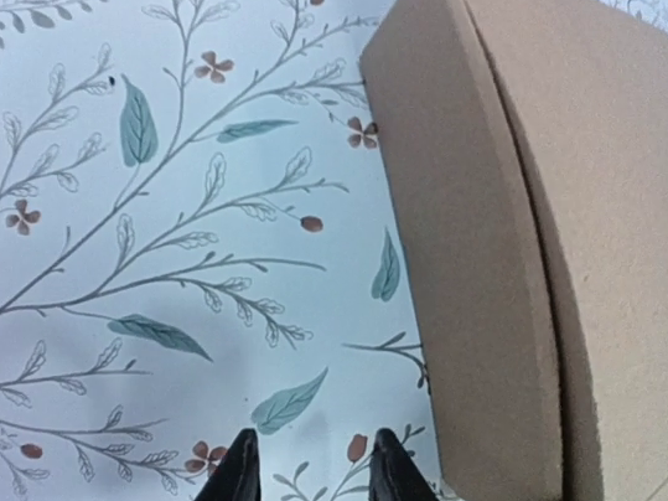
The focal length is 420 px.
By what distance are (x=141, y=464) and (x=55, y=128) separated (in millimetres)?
119

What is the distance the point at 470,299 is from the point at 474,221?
25mm

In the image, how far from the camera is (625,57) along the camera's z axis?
13.0cm

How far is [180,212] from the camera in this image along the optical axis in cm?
13.4

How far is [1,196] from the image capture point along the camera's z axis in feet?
0.368

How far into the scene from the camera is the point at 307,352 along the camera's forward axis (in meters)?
0.144

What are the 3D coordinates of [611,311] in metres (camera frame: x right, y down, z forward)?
(0.075, 0.017, 0.097)

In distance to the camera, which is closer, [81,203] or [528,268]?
[528,268]

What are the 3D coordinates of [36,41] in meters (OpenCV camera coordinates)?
(-0.113, -0.079, 0.119)

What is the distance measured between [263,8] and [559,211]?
0.135 metres

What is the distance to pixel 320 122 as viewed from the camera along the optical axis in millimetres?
154

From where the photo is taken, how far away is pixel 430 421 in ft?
0.516

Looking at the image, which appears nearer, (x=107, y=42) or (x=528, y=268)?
(x=528, y=268)

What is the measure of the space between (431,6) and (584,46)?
61mm

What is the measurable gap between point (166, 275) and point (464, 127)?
10.3cm

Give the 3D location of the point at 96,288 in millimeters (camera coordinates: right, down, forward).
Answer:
(-77, 13, 122)

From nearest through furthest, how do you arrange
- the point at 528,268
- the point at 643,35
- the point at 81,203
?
the point at 528,268
the point at 81,203
the point at 643,35

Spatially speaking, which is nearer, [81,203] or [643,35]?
[81,203]

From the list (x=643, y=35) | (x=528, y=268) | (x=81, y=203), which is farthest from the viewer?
(x=643, y=35)

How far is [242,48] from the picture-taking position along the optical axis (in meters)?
0.147

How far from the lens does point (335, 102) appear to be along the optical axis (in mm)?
158

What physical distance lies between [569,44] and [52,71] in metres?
0.184

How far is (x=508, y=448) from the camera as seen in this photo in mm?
113
